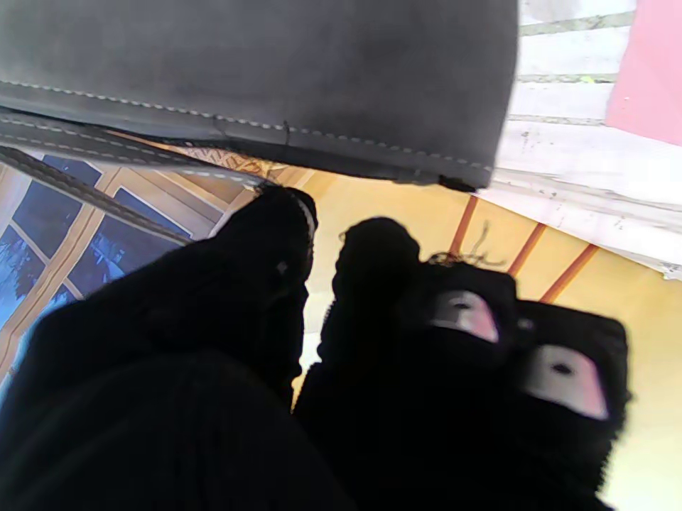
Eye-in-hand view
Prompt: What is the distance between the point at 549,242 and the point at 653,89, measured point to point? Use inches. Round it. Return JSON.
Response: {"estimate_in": 11}

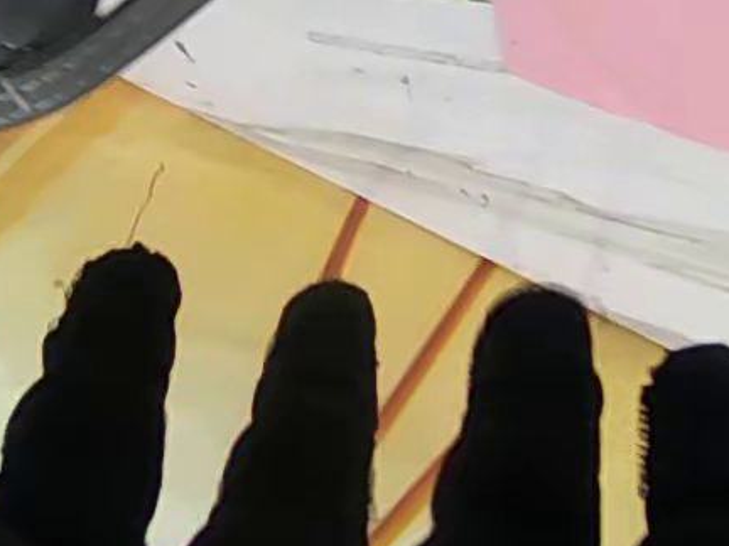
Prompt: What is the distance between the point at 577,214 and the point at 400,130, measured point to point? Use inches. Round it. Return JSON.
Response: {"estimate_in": 4}

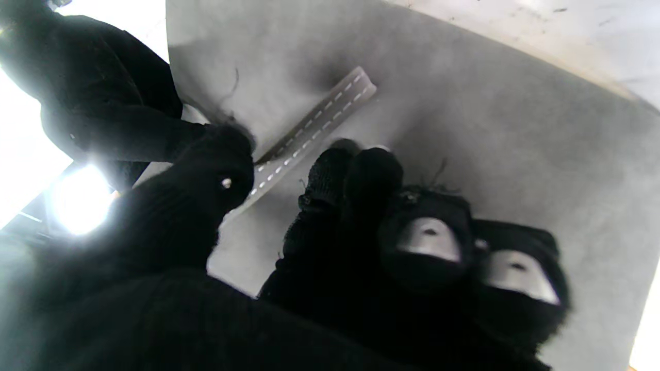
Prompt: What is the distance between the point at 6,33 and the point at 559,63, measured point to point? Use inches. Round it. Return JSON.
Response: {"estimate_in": 11}

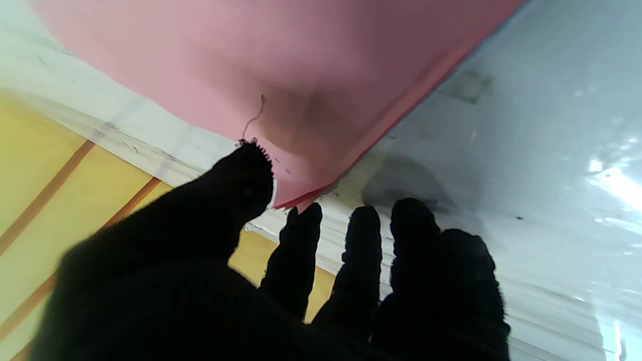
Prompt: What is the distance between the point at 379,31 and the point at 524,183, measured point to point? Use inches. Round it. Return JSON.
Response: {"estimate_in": 3}

